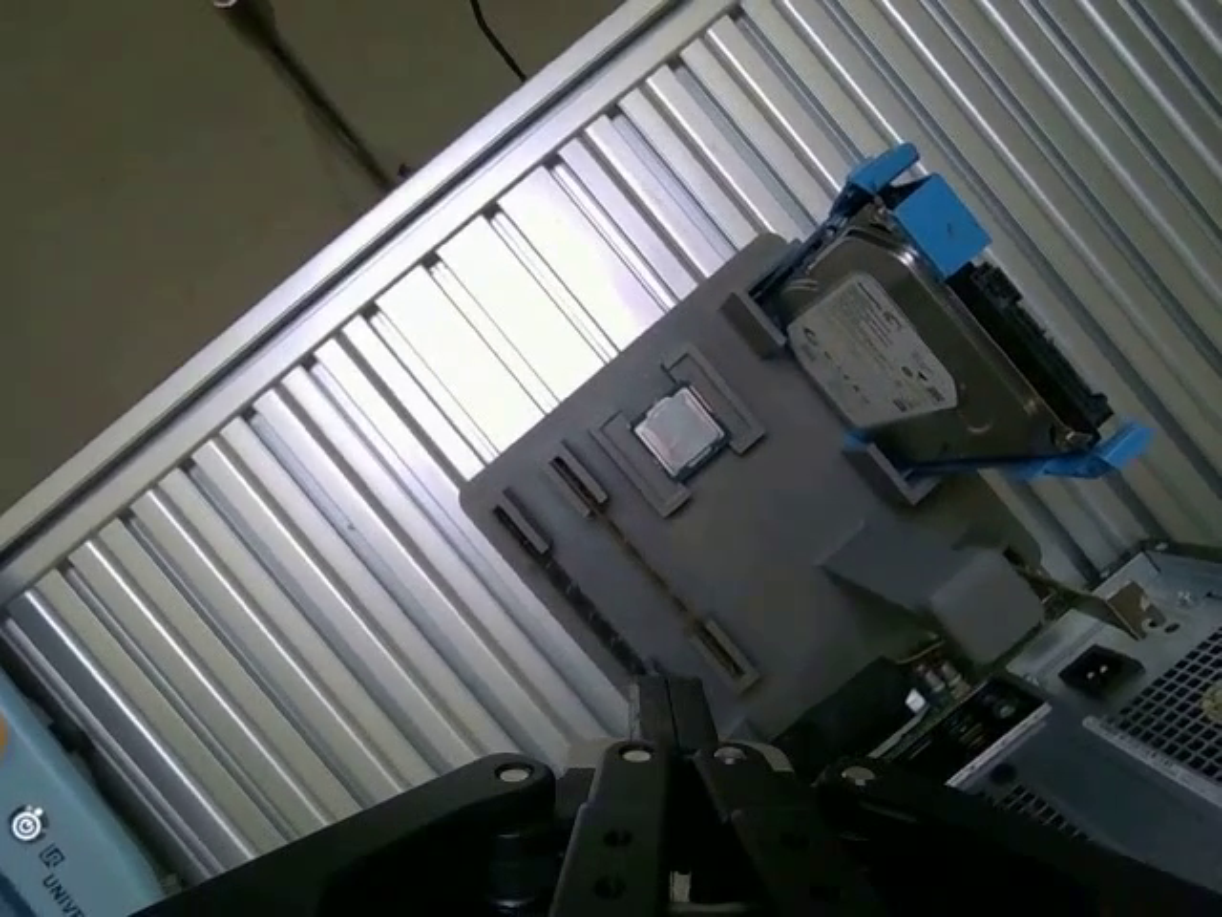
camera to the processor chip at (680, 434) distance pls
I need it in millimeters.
357 mm or so.
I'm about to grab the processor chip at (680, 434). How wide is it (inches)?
I'd estimate 1.3 in.
